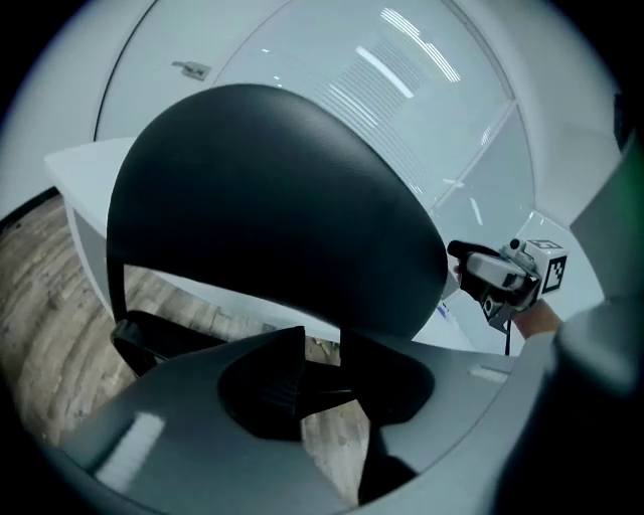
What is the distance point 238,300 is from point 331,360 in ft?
0.570

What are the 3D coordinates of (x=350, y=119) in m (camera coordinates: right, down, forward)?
(0.127, -0.553, 0.489)

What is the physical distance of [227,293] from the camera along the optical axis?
0.158 meters

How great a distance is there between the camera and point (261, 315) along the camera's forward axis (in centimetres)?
17.2

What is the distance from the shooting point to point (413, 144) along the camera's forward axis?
1.784ft

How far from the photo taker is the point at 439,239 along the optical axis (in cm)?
15.3

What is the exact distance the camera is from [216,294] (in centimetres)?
15.1

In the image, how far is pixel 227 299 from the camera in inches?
6.16

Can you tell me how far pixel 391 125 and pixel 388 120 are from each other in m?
0.026

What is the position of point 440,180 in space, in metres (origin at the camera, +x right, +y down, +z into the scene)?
(0.650, -0.399, 0.640)

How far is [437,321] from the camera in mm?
667

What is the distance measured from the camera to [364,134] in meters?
0.524

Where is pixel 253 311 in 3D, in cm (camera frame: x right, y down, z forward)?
(-8.0, 6.9, 16.8)

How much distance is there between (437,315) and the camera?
2.467ft
